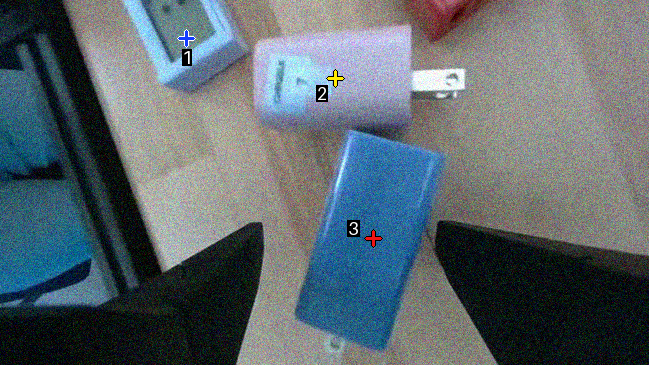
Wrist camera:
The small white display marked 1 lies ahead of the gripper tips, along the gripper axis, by 0.04 m.
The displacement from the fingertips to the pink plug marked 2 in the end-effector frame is 0.01 m left, 0.05 m up and 0.01 m back.
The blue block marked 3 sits 0.08 m from the camera.
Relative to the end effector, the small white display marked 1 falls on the left.
